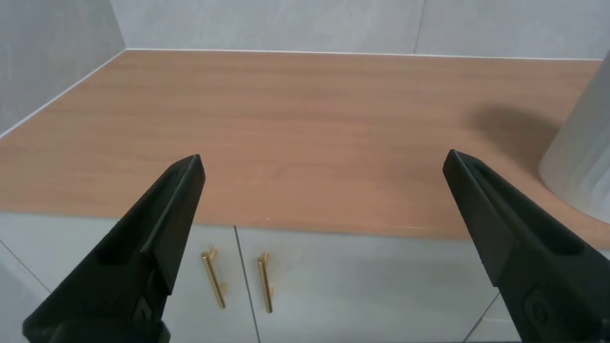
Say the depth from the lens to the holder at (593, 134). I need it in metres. 0.39 metres
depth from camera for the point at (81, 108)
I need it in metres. 0.63 metres
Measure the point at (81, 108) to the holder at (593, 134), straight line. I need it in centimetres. 83 centimetres
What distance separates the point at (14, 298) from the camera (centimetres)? 57 centimetres
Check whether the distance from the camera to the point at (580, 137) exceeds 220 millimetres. Yes
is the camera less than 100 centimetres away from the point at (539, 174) Yes
